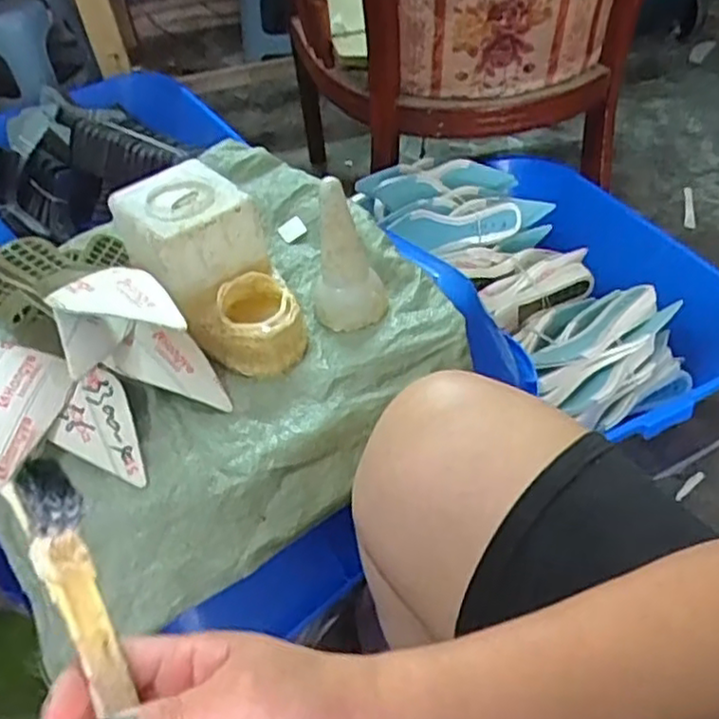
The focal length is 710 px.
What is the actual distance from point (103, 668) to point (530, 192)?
3.358ft

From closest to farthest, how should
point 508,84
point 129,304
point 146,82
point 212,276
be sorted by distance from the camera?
point 129,304 → point 212,276 → point 508,84 → point 146,82

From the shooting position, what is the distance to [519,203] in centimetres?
113.3

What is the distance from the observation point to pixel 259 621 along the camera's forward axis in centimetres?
65.5

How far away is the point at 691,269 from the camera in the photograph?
1.036 metres

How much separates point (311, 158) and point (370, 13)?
0.632 meters

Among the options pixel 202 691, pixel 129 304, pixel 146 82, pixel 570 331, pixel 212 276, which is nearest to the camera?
pixel 202 691

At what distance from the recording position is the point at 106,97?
164.0cm

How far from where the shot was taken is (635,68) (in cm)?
174.3

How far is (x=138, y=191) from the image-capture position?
0.673 m

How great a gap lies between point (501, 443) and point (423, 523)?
0.239 ft

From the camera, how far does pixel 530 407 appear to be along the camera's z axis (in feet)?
1.653

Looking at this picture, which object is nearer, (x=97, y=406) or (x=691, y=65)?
(x=97, y=406)

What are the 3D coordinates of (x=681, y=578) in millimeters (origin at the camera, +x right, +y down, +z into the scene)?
(159, 108, 350)

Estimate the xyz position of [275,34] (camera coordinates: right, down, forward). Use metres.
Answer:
(-0.224, -0.868, 1.894)

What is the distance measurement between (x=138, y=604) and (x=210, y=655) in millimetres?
263

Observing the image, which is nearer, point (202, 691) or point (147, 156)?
point (202, 691)

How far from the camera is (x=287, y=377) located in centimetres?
63.3

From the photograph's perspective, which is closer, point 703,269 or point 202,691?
point 202,691

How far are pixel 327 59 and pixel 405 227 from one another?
0.361 m

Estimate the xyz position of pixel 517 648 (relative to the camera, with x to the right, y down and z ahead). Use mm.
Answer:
(75, 137, 336)

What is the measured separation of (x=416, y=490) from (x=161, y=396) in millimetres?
271

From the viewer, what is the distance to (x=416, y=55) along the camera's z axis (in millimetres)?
1097
